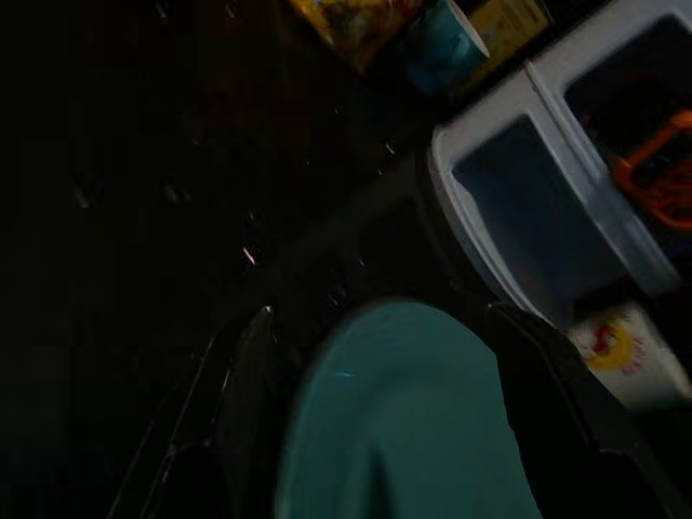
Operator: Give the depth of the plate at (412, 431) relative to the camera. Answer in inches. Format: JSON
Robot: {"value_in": 7.9}
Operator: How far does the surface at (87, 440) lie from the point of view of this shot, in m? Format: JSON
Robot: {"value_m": 0.106}
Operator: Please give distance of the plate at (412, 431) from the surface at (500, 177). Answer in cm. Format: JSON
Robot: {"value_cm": 27.6}
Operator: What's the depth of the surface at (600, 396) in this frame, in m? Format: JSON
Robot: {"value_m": 0.072}
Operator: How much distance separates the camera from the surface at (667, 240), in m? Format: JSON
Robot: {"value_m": 0.319}
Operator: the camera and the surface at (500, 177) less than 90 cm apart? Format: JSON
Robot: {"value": true}
